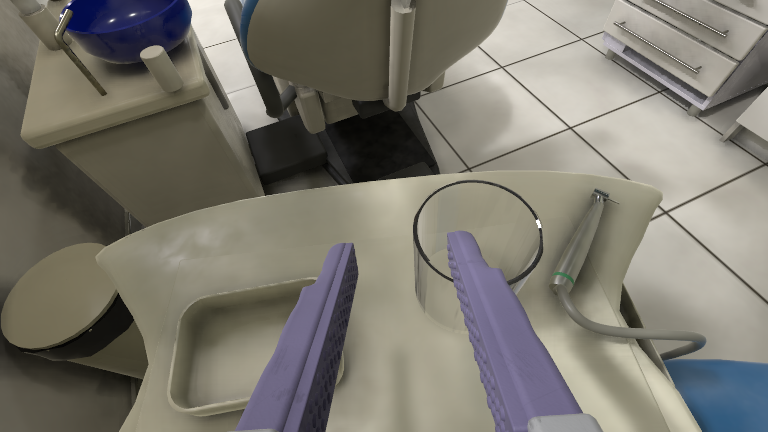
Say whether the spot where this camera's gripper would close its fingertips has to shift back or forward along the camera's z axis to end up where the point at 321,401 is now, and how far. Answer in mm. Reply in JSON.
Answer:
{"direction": "back", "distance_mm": 75}

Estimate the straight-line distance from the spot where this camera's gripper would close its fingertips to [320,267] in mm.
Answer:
201

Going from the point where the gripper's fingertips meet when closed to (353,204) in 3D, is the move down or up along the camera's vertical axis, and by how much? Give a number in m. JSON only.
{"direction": "up", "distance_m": 0.030}

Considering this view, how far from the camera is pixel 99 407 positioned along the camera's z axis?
0.77 metres

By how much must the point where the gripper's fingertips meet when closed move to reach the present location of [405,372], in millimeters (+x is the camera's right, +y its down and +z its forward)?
(9, 109, 127)

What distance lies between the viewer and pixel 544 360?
3.27 inches

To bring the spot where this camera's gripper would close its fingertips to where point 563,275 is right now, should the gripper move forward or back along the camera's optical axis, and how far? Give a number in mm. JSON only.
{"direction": "forward", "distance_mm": 145}

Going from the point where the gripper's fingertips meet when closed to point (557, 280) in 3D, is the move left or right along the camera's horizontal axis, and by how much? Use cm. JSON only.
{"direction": "right", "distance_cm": 14.1}

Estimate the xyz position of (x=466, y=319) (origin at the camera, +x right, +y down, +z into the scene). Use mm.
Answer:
(28, 35, 122)

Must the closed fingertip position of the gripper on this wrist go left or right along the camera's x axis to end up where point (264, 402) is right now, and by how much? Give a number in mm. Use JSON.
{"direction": "left", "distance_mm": 35}

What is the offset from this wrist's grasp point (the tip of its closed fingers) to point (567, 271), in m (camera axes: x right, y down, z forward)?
(0.151, 0.031, 0.147)

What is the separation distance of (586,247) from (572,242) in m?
0.01

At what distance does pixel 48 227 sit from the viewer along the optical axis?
0.84 meters

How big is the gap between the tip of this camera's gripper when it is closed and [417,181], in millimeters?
250

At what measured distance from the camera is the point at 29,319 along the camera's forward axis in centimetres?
59.4

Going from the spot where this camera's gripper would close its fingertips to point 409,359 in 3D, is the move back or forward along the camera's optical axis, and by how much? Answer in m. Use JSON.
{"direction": "forward", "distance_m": 0.132}

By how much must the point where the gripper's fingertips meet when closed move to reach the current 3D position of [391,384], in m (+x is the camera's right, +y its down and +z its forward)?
(-0.002, 0.117, 0.122)

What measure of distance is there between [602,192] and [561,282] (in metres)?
0.12

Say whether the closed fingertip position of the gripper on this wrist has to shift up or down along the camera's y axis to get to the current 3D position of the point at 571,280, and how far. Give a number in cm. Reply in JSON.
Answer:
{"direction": "down", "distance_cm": 3.8}

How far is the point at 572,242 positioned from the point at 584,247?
1.1 centimetres
